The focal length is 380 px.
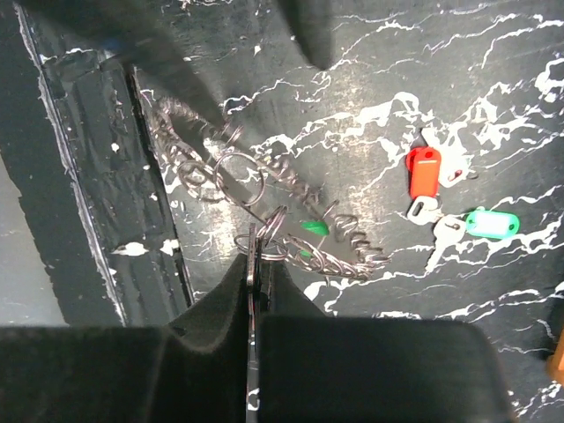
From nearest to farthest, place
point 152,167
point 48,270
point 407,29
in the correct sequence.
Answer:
point 407,29 → point 152,167 → point 48,270

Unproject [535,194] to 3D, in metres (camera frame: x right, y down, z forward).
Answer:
(0.214, -0.014, 0.322)

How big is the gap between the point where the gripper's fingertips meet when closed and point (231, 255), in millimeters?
193

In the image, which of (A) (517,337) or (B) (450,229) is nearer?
(B) (450,229)

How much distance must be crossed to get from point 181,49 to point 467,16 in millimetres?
217

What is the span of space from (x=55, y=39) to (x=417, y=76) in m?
0.281

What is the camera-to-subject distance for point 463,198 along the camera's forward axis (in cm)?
32.3

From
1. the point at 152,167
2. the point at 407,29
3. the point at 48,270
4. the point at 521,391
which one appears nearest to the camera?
the point at 407,29

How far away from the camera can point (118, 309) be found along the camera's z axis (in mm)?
351

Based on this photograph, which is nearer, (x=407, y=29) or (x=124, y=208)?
(x=407, y=29)

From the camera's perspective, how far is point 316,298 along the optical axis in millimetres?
349

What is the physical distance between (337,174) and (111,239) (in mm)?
204

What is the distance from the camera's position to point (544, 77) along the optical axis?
0.975ft

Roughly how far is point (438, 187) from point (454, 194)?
16 mm

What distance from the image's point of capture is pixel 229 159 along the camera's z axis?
1.033 ft

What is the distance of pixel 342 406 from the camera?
0.029 meters

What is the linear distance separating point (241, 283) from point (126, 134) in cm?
25.1

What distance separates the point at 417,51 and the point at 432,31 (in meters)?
0.018

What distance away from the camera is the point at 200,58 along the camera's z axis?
0.966 ft

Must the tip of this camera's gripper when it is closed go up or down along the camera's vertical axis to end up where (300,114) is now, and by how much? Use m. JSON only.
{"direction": "up", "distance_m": 0.097}

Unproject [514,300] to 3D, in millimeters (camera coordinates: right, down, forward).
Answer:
(213, 81, 348)

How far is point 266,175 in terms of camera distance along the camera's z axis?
318 mm

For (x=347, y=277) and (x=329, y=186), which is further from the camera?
(x=347, y=277)

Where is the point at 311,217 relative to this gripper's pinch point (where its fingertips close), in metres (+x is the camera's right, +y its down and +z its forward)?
(0.034, -0.014, 0.177)

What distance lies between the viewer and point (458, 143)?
31.0cm

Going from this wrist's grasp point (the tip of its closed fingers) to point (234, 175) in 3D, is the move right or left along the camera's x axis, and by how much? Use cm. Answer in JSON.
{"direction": "left", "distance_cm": 3.1}

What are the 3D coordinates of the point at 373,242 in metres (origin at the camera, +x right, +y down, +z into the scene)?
(0.079, 0.027, 0.334)
